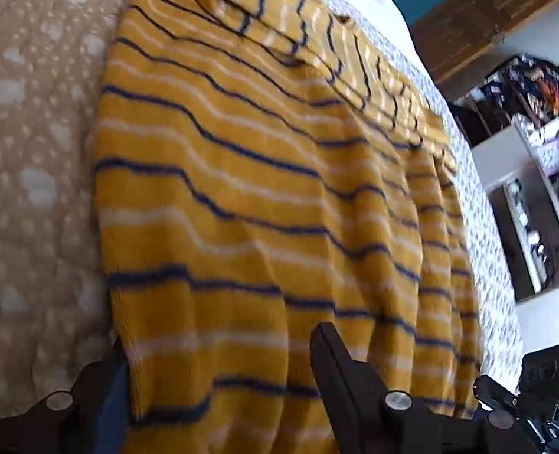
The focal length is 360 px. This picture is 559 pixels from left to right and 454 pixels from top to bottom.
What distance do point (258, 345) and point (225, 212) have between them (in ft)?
0.197

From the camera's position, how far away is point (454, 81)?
237.0cm

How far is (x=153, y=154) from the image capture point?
140 mm

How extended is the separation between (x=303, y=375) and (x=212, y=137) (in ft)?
0.394

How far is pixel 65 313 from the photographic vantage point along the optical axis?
0.331 ft

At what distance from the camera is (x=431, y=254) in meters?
0.274

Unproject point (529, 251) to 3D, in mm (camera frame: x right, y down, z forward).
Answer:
(1163, 104, 1393)

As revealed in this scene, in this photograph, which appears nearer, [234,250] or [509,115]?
[234,250]

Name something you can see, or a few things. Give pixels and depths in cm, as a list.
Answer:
- yellow striped sweater [264, 203]: 18.0 cm

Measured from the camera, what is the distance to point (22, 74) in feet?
0.389

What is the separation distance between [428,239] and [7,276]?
0.919 feet

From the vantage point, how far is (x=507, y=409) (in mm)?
265

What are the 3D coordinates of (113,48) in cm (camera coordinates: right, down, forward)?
(-8.4, -9.4, 15.8)

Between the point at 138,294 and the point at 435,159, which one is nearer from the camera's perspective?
the point at 138,294

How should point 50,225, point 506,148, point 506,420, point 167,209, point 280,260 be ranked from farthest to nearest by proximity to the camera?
point 506,148 → point 280,260 → point 167,209 → point 50,225 → point 506,420

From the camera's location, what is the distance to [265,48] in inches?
10.16

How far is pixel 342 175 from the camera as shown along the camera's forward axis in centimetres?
23.3

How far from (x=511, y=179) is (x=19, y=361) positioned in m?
2.014
